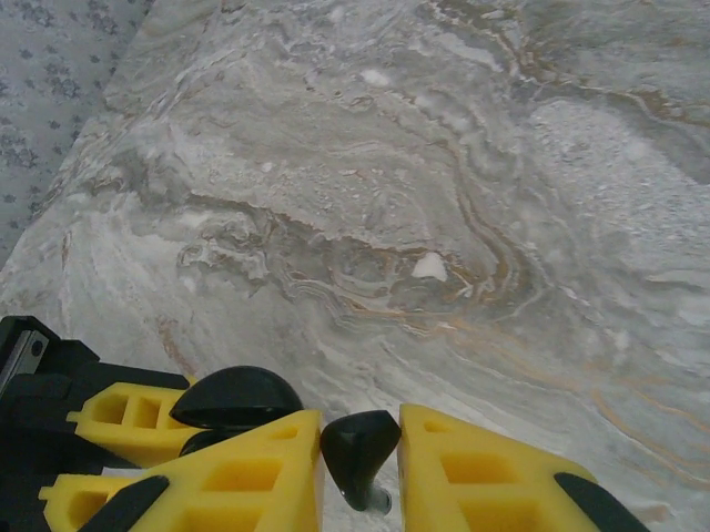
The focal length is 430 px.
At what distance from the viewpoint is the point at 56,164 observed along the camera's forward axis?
0.589m

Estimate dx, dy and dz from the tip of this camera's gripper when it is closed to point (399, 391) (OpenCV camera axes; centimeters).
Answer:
(2.3, 3.4, 14.5)

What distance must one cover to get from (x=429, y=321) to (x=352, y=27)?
0.290m

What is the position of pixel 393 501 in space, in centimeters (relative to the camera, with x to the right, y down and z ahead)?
(1.8, 11.9, 21.8)

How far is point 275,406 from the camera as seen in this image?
12.6 cm

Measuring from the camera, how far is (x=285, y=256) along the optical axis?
31.6 centimetres

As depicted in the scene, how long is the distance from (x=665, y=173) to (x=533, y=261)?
79mm

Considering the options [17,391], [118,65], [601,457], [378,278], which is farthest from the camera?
[118,65]

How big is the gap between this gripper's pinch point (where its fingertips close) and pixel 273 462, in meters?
0.028

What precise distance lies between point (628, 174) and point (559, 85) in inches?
3.07

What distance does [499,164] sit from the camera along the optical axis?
0.878ft

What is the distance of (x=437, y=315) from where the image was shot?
9.72 inches

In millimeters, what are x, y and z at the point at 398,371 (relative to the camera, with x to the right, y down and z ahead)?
(23, 60, 244)

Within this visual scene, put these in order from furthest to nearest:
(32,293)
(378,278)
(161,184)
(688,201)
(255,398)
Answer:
(32,293) > (161,184) > (378,278) > (688,201) > (255,398)

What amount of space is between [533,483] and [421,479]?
16 millimetres

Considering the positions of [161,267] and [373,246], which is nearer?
[373,246]

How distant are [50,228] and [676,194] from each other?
58.4cm

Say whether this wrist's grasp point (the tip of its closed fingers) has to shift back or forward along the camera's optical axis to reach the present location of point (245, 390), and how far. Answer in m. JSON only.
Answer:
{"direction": "forward", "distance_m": 0.037}

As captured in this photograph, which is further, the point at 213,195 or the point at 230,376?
the point at 213,195

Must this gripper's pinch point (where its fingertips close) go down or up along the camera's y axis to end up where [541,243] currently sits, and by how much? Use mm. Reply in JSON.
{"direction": "up", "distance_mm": 48}

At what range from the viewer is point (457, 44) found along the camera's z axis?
32.3cm

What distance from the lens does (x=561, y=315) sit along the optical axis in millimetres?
218

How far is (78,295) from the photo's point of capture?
1.362ft

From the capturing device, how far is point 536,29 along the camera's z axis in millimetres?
296

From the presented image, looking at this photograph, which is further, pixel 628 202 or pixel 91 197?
pixel 91 197

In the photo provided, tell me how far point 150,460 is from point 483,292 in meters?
0.177

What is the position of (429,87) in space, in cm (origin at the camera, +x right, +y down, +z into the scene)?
(5.4, -13.2, 31.9)
